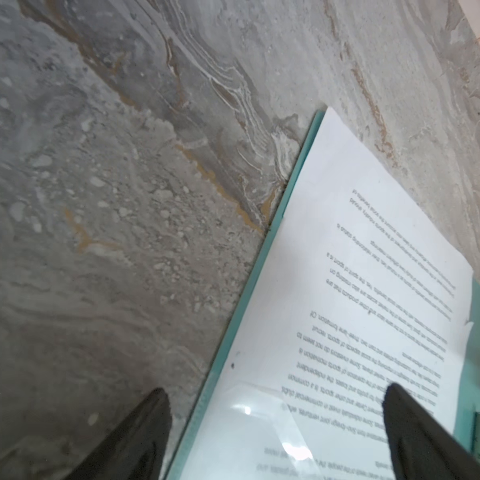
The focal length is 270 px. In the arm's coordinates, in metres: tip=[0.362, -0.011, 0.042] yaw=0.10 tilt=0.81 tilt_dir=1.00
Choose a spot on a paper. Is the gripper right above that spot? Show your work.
Paper: pixel (357, 314)
Where the gripper would land: (235, 379)
Gap right in the image ≈ 0.082 m
Gap up in the image ≈ 0.022 m
Image right, in the arm's axes = (cos(yaw), sin(yaw)) = (cos(0.10), sin(0.10)) = (0.995, 0.100)
Image up, in the arm's axes = (-sin(yaw), cos(yaw)) = (-0.100, 0.995)
Move = gap right * image right + gap up * image up = 0.082 * (0.995, 0.100) + 0.022 * (-0.100, 0.995) = (0.079, 0.030) m
New position = tip + move = (0.362, -0.011) + (0.079, 0.030) = (0.441, 0.019) m
Distance to move = sqrt(0.079^2 + 0.030^2) = 0.085 m
Lined up (within 0.02 m)? 0.085 >= 0.02, so no
